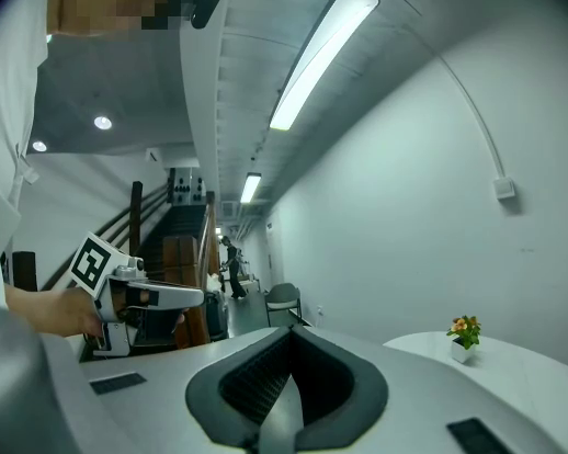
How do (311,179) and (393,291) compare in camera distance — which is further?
(311,179)

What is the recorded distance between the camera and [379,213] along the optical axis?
1055mm

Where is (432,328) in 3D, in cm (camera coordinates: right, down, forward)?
(85.7, 56.5, 64.2)

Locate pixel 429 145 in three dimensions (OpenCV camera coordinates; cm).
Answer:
(78.5, -47.1, 68.8)

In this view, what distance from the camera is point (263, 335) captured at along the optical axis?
0.086 meters

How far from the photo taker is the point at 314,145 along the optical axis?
179.2cm

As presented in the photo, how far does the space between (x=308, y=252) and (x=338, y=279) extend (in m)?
0.592

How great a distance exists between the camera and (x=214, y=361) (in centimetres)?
5.6

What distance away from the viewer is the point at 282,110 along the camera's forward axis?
113.3cm

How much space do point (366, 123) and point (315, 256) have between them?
140.3 cm

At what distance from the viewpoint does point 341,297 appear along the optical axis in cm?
143.8

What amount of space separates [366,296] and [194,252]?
1255mm

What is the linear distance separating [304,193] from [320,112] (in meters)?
0.947

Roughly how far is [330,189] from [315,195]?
0.288m

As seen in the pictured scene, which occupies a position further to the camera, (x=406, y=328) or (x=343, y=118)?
(x=343, y=118)

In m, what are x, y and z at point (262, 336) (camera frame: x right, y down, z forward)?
(-0.013, 0.063, 0.084)

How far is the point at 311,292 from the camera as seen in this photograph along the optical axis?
1.957 meters

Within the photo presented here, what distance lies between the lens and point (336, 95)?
136.2cm

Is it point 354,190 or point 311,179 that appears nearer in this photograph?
point 354,190

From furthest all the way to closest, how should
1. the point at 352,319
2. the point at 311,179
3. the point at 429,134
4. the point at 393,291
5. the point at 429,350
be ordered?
the point at 311,179
the point at 352,319
the point at 393,291
the point at 429,134
the point at 429,350

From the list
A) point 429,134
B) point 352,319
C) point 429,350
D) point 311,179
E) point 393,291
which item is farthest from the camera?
point 311,179

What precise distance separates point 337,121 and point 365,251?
1215 millimetres

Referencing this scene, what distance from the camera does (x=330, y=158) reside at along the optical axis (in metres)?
1.534
